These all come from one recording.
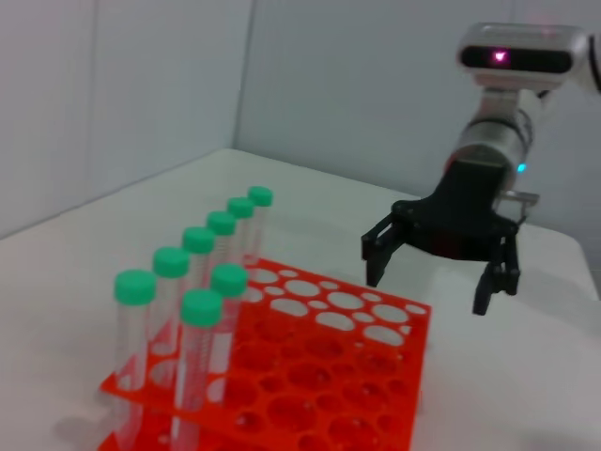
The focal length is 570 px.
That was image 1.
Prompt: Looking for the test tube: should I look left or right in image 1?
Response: left

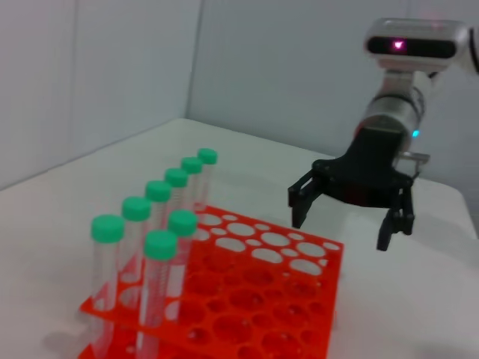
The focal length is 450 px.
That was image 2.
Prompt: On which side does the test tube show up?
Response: left

